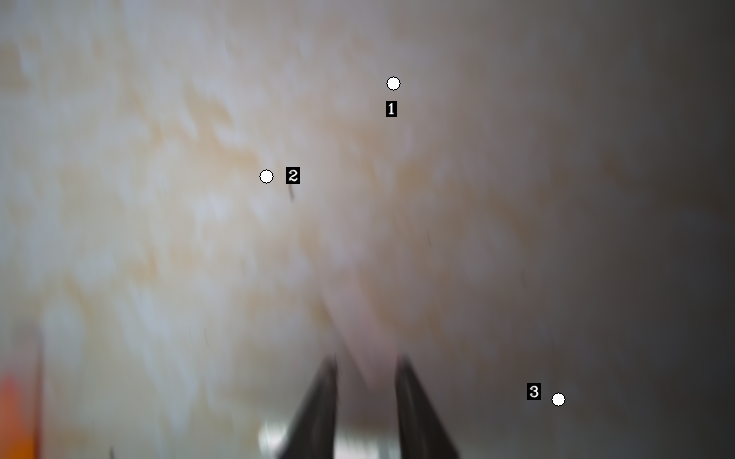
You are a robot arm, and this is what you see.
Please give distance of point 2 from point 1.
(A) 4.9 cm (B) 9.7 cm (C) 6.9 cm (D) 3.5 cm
(C) 6.9 cm
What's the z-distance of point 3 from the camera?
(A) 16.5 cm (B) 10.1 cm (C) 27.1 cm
(B) 10.1 cm
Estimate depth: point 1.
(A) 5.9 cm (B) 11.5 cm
(B) 11.5 cm
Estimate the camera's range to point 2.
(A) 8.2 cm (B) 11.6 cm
(B) 11.6 cm
